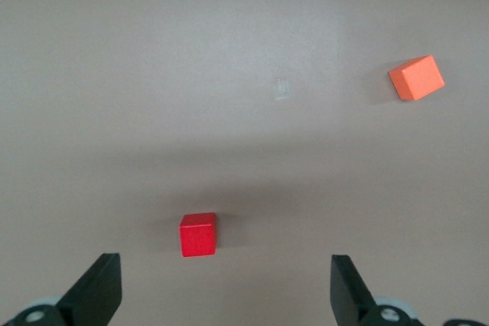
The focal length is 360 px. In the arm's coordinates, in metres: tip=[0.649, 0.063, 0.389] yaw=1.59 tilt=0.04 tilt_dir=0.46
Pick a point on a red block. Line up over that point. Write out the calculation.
Red block: pixel (198, 226)
Going straight down, the gripper lands at: (238, 136)
Offset right in the picture ≈ -0.061 m
Offset up in the picture ≈ -0.122 m
Picture right, in the arm's axes = (cos(yaw), sin(yaw)) = (cos(1.59), sin(1.59)) = (-0.019, 1.000)
Picture up, in the arm's axes = (-sin(yaw), cos(yaw)) = (-1.000, -0.019)
Move = offset right · picture right + offset up · picture up = -0.061 · (-0.019, 1.000) + (-0.122) · (-1.000, -0.019) = (0.123, -0.059) m
New position = tip + move = (0.649, 0.063) + (0.123, -0.059) = (0.772, 0.004) m
Distance to move = √(0.123² + (-0.059)²) = 0.136 m
Lined up before moving (within 0.02 m)? 0.136 ≥ 0.02, so no
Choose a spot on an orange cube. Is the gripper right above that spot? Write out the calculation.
Orange cube: pixel (415, 78)
Going straight down, the gripper lands at: (238, 136)
Offset right in the picture ≈ 0.257 m
Offset up in the picture ≈ 0.084 m
Picture right, in the arm's axes = (cos(yaw), sin(yaw)) = (cos(1.59), sin(1.59)) = (-0.019, 1.000)
Picture up, in the arm's axes = (-sin(yaw), cos(yaw)) = (-1.000, -0.019)
Move = offset right · picture right + offset up · picture up = 0.257 · (-0.019, 1.000) + 0.084 · (-1.000, -0.019) = (-0.089, 0.255) m
New position = tip + move = (0.649, 0.063) + (-0.089, 0.255) = (0.560, 0.318) m
Distance to move = √((-0.089)² + 0.255²) = 0.270 m
Lined up (within 0.02 m)? 0.270 ≥ 0.02, so no
